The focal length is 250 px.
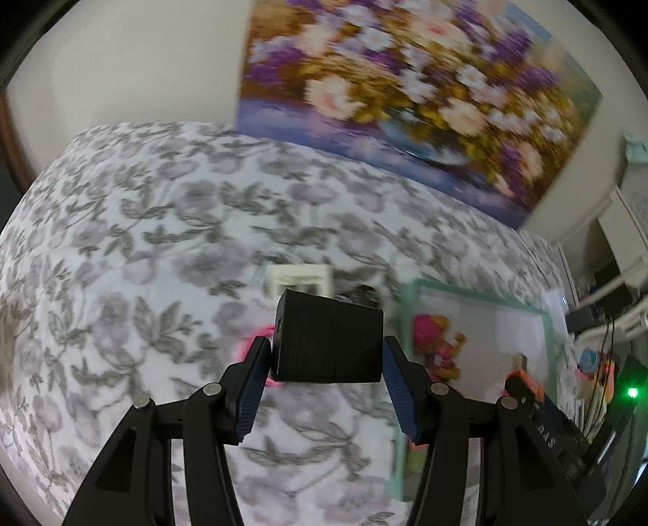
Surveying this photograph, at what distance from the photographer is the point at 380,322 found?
0.120 m

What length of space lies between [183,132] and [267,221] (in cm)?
27.7

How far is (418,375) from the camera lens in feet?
0.265

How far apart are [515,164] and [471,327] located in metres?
0.305

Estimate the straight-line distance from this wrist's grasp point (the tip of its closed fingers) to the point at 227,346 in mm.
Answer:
125

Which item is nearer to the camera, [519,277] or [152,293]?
[152,293]

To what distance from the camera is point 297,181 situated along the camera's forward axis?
1.073 feet

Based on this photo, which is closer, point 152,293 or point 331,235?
point 152,293

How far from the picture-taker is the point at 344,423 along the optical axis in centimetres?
20.2

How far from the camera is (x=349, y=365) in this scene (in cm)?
10.7

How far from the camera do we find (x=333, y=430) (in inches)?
7.77

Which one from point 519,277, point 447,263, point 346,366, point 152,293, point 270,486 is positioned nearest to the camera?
point 346,366

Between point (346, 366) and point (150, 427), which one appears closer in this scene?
point (150, 427)

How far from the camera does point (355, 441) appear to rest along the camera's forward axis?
0.195 m

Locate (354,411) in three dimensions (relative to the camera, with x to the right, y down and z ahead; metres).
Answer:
(0.030, 0.125, 0.209)

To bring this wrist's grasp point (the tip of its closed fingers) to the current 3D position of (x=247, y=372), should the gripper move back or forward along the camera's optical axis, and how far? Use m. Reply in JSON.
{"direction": "back", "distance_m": 0.048}

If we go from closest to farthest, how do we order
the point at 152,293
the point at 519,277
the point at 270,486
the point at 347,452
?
the point at 270,486 → the point at 347,452 → the point at 152,293 → the point at 519,277

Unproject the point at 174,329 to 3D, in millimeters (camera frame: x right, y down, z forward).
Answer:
(-144, 50, 207)

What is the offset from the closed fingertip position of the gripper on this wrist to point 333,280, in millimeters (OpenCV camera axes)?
(12, -32, 137)

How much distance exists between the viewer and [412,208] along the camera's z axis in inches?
13.78

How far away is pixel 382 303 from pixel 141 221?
31.4 centimetres

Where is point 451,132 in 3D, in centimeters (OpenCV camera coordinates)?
(20.2, -23.0, 30.5)

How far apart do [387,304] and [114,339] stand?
29.9 cm

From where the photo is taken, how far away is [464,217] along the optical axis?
0.376 meters

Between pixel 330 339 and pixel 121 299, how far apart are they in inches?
9.41

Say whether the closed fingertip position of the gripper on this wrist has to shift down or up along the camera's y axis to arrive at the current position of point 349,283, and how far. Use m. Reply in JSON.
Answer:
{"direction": "up", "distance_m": 0.029}

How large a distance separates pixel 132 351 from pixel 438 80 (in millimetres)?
507
